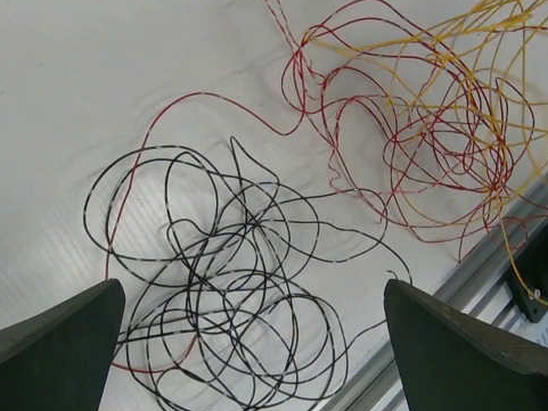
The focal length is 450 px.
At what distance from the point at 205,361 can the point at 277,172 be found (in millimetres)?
153

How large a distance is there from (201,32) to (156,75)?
5.1 cm

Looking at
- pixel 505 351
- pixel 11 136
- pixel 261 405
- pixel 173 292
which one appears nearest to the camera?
pixel 505 351

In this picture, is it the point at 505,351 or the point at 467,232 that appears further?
the point at 467,232

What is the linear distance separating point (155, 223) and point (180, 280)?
0.141 feet

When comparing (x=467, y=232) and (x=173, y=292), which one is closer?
(x=173, y=292)

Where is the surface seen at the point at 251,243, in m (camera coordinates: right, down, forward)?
(-0.019, 0.029, 0.336)

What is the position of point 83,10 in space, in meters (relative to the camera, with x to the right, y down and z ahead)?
(-0.125, -0.127, 0.293)

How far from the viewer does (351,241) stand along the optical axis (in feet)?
1.27

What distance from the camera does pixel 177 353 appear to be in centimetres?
29.6

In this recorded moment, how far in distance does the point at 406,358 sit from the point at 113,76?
25.8cm

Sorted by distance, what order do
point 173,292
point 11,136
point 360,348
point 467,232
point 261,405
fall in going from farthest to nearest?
point 467,232 → point 360,348 → point 261,405 → point 173,292 → point 11,136

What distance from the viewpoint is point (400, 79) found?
0.44 meters

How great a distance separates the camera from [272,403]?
330mm

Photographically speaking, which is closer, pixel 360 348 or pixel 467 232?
pixel 360 348

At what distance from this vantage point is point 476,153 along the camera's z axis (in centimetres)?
48.1

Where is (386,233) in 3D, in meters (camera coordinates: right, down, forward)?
(0.100, 0.026, 0.408)

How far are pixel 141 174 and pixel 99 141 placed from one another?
0.111ft

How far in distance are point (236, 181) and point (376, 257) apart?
0.491 ft

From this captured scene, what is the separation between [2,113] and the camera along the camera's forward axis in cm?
26.1

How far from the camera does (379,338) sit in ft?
1.29

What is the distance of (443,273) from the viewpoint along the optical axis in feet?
1.45

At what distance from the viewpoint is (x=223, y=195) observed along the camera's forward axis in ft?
1.08
